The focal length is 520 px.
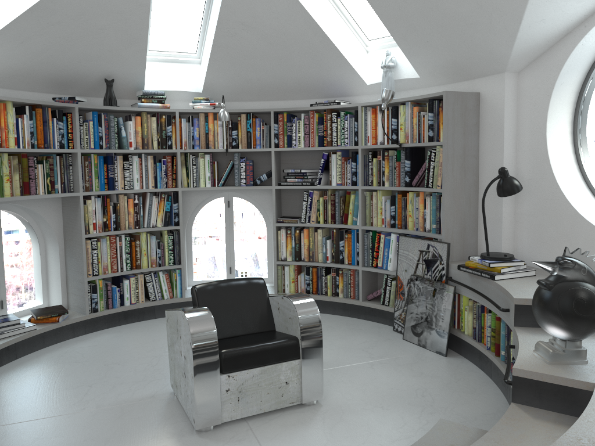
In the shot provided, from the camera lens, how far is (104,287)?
15.7 ft

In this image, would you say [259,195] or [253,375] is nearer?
[253,375]

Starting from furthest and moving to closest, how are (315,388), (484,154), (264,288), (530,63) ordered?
(484,154) → (530,63) → (264,288) → (315,388)

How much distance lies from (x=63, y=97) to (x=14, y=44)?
0.65 m

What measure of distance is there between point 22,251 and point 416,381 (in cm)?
2328

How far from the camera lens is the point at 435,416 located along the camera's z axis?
10.0ft

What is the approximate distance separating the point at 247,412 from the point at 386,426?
0.80 m

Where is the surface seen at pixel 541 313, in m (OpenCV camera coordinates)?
(1.18, 0.51, 2.49)

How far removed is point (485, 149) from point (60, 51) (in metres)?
3.56

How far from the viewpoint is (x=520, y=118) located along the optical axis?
156 inches

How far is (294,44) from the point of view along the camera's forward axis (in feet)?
15.4

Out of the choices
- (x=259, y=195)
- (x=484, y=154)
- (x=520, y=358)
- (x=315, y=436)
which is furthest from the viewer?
(x=259, y=195)

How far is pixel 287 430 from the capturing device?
9.60 feet

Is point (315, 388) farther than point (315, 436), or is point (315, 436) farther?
point (315, 388)

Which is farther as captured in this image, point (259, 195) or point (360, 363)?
point (259, 195)

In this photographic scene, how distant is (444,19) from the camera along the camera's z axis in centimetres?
370

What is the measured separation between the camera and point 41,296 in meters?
14.2

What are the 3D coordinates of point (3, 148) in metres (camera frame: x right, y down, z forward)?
(-2.24, -0.45, 3.93)

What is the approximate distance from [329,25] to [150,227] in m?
2.55

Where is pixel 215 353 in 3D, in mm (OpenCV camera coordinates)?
(-459, 823, 2895)

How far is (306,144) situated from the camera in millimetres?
5095

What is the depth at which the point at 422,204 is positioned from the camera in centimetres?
443

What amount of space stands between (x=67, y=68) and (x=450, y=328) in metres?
3.85
